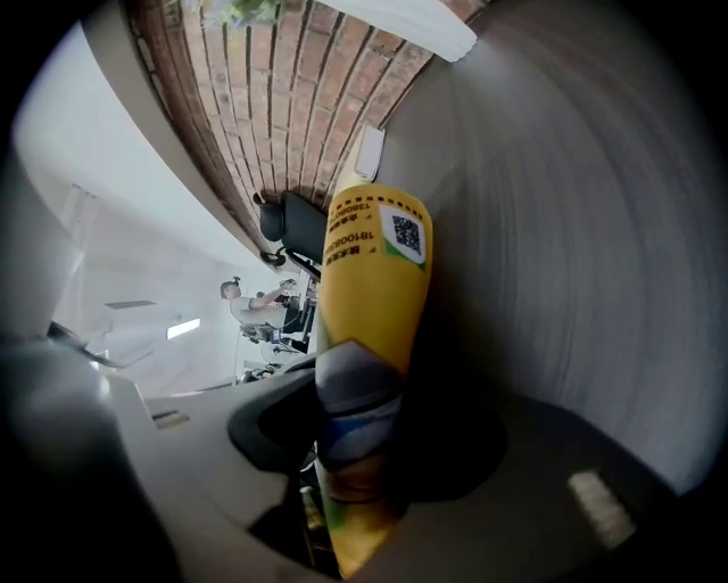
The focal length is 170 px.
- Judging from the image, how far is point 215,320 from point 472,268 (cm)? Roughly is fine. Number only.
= 457
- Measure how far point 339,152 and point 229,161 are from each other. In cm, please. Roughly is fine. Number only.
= 49
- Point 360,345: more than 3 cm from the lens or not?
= yes
